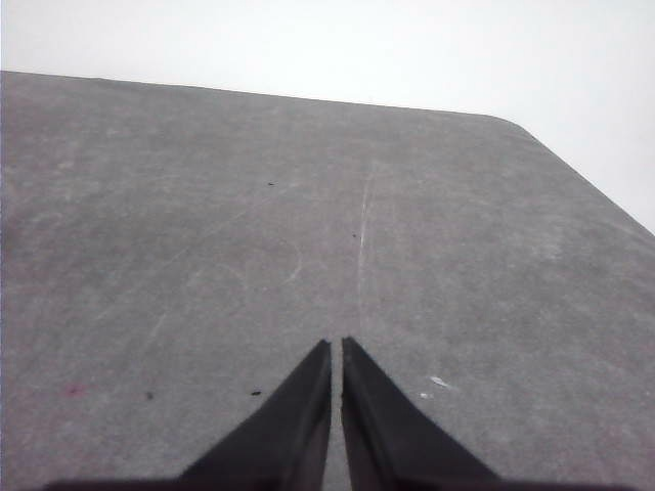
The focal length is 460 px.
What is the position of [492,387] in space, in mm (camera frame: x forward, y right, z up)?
(269, 90, -83)

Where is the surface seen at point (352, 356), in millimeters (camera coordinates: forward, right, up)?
(113, 4, -27)

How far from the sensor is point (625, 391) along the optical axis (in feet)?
0.92

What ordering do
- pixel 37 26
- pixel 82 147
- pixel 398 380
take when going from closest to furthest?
pixel 398 380 → pixel 82 147 → pixel 37 26

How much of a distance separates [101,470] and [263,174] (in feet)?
1.02

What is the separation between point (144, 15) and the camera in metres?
0.61

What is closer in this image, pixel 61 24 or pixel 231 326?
pixel 231 326

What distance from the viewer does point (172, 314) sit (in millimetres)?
285

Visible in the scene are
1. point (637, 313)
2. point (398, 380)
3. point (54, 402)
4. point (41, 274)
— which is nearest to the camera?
point (54, 402)

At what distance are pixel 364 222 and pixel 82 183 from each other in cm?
24.7

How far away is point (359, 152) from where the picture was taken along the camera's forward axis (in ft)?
1.78

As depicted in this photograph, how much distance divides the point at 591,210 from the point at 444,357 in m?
0.31

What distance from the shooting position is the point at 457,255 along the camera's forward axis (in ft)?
1.25

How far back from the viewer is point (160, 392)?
23.8 cm

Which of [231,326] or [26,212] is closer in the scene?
[231,326]

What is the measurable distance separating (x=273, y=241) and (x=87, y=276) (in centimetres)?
13.0

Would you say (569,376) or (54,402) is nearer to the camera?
(54,402)

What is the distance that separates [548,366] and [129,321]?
0.839 feet

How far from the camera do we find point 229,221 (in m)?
0.38

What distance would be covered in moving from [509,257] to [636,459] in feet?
0.59

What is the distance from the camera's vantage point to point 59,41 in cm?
62.4

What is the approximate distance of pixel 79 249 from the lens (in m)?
0.33

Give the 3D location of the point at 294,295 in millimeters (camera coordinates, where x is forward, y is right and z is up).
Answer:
(315, -29, -35)
